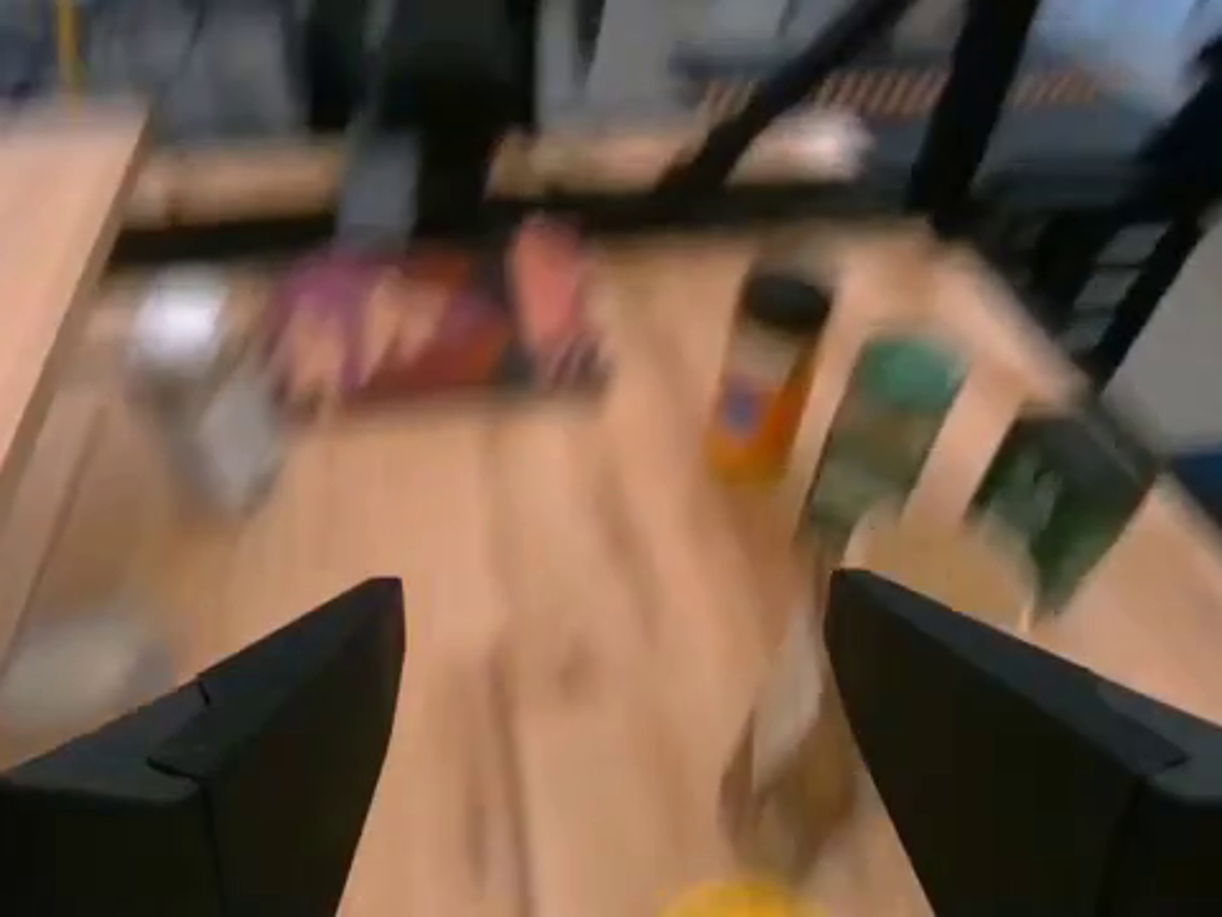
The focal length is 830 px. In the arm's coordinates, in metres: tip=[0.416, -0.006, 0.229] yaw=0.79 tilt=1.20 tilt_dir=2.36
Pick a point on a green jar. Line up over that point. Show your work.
Green jar: pixel (905, 385)
Going straight down, the gripper lands: below the image
Error right in the image: about 0.132 m
Error up in the image: about 0.205 m
Image right, in the arm's axes = (cos(yaw), sin(yaw)) = (cos(0.79), sin(0.79)) = (0.704, 0.710)
Image up, in the arm's axes = (-sin(yaw), cos(yaw)) = (-0.710, 0.704)
Move = error right * image right + error up * image up = 0.132 * (0.704, 0.710) + 0.205 * (-0.710, 0.704) = (-0.053, 0.238) m
Target = tip + move = (0.416, -0.006) + (-0.053, 0.238) = (0.363, 0.232) m
Length of the move = sqrt((-0.053)^2 + 0.238^2) = 0.244 m
Lined up already (within 0.02 m)? 0.244 >= 0.02, so no
